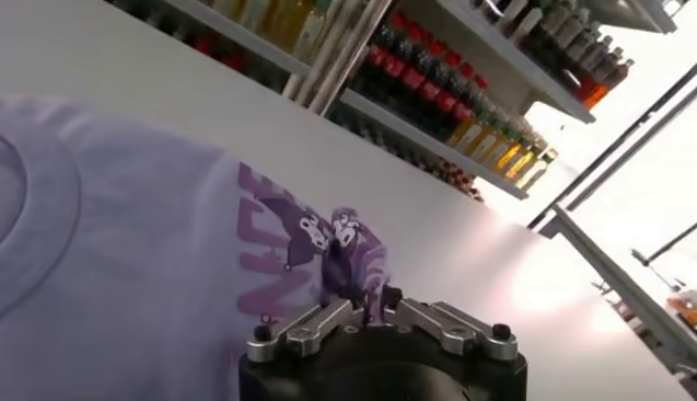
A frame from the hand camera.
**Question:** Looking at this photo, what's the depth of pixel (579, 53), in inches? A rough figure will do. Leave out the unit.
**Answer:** 46

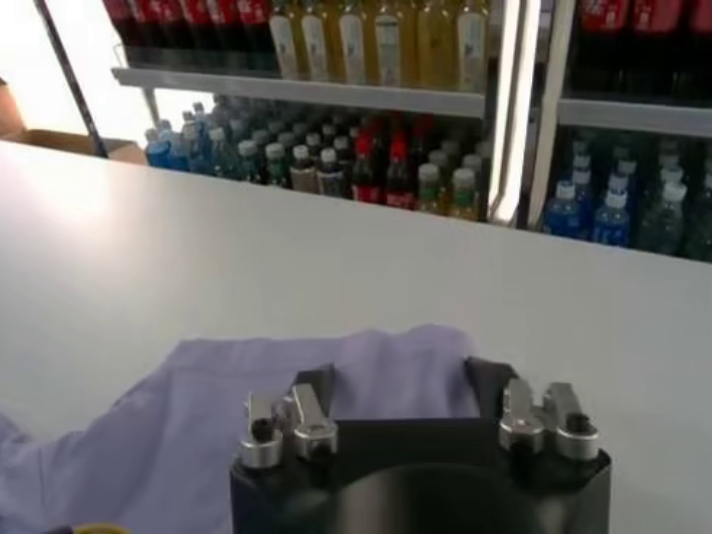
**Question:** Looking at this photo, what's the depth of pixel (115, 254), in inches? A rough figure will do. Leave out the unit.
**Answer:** 13

